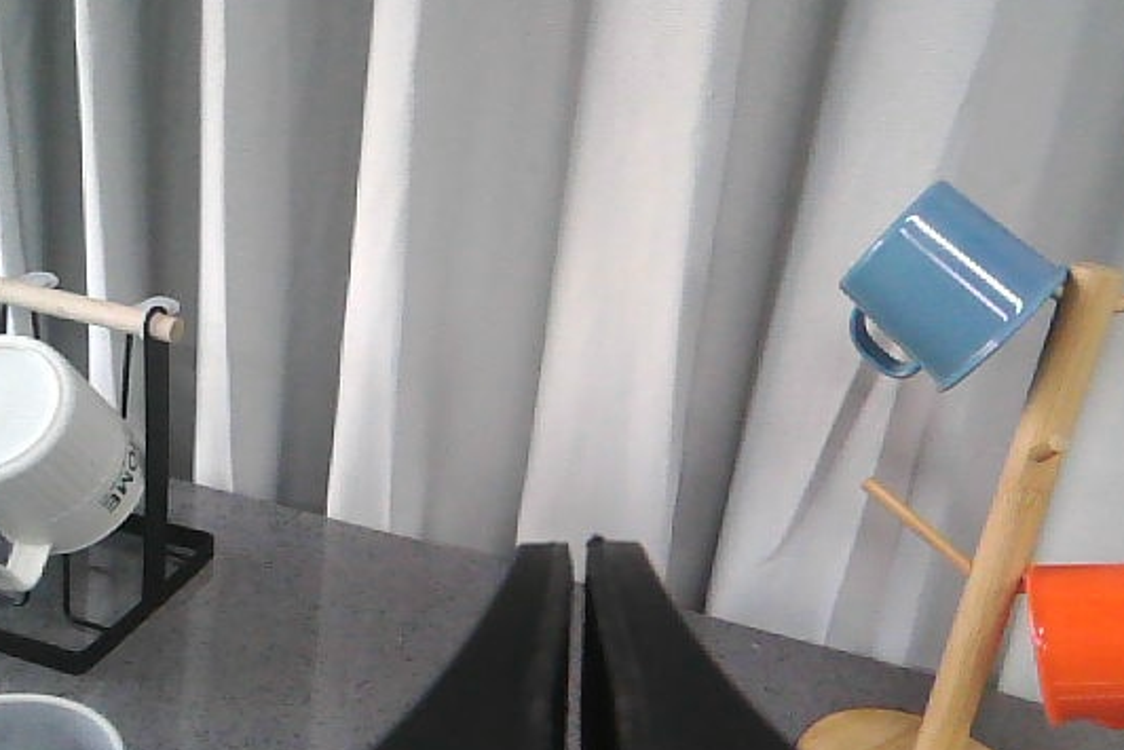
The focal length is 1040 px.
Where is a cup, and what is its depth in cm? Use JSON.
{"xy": [945, 284], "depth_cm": 43.4}
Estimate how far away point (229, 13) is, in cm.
62.4
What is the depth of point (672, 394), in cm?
62.9
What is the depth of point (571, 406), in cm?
66.3
